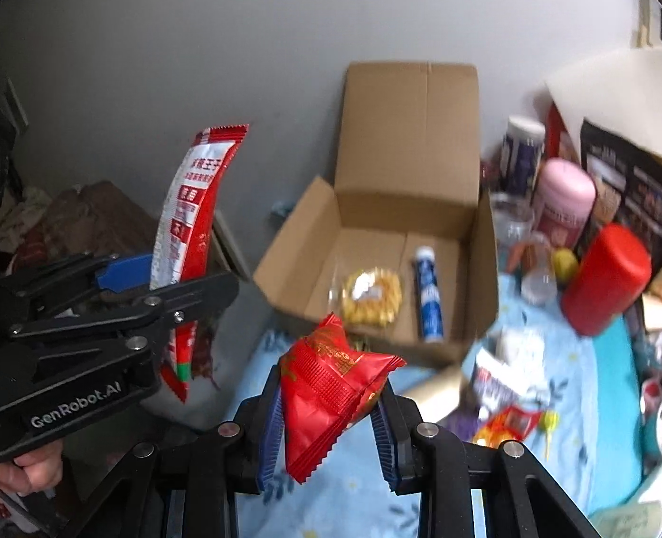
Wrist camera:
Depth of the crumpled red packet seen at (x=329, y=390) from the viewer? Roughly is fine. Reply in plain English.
Looks like 91 mm.
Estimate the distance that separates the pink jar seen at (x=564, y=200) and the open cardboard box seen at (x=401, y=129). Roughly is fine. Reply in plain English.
~282 mm
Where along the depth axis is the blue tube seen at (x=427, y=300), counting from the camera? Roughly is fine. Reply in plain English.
367 mm, roughly.
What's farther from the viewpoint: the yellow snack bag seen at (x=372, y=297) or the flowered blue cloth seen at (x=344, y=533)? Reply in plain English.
The yellow snack bag.
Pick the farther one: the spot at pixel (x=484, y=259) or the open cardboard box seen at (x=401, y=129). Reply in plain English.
Probably the open cardboard box seen at (x=401, y=129).
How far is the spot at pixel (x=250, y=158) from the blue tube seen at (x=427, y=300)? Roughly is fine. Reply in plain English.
Estimated: 545 mm.
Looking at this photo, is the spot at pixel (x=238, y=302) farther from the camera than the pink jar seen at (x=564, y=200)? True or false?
true
